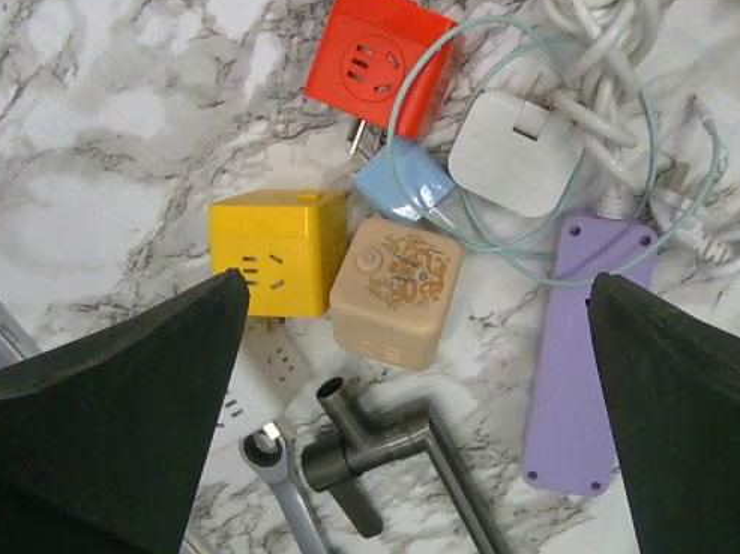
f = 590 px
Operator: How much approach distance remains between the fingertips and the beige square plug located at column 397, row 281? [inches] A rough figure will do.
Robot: ~3 in
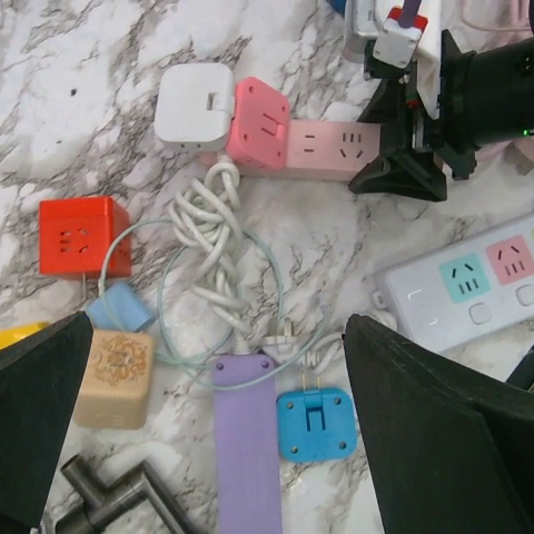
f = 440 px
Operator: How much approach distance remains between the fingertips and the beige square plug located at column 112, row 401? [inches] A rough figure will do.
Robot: ~2 in
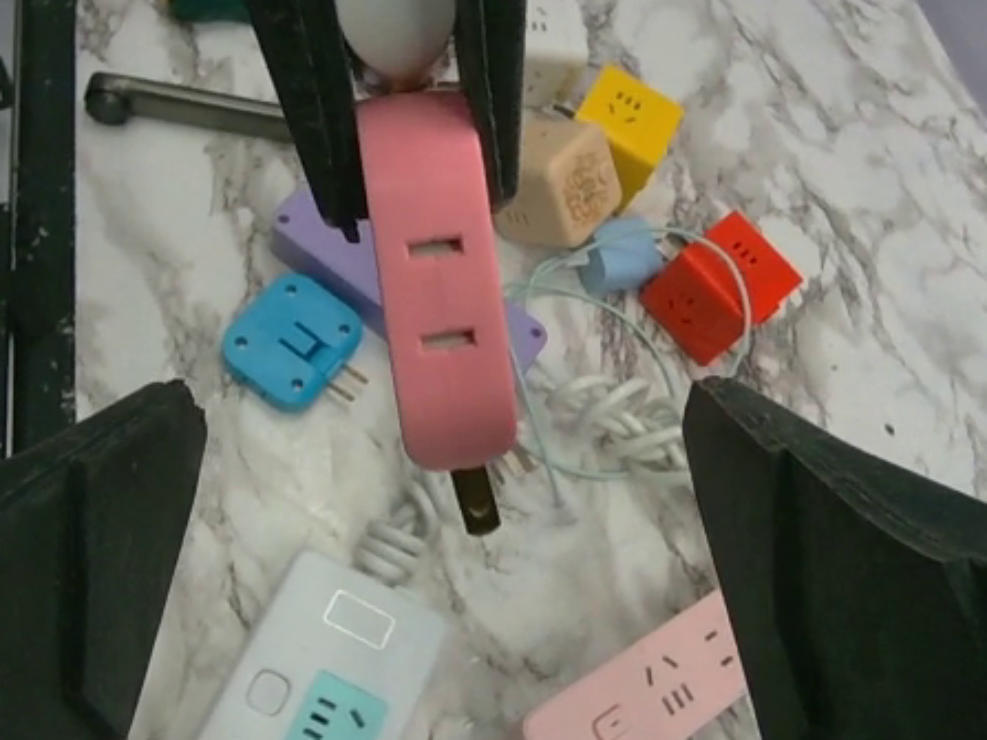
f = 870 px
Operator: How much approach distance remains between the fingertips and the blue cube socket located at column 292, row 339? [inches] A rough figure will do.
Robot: ~7 in
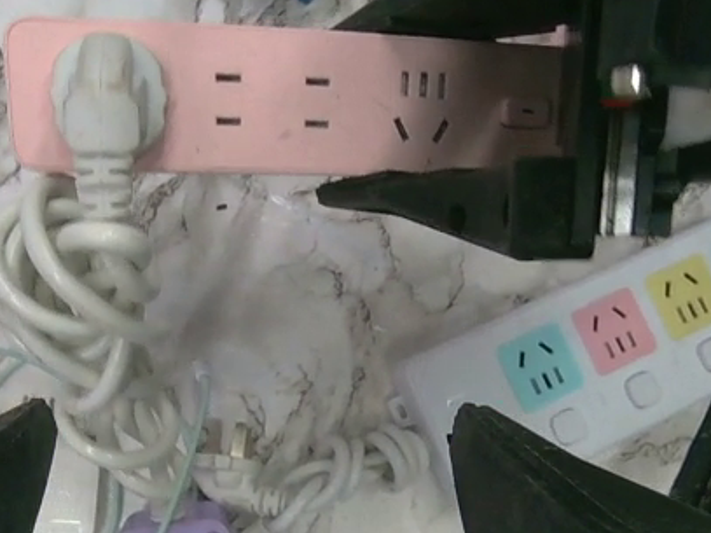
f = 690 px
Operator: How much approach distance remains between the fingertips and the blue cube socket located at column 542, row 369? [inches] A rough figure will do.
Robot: ~5 in
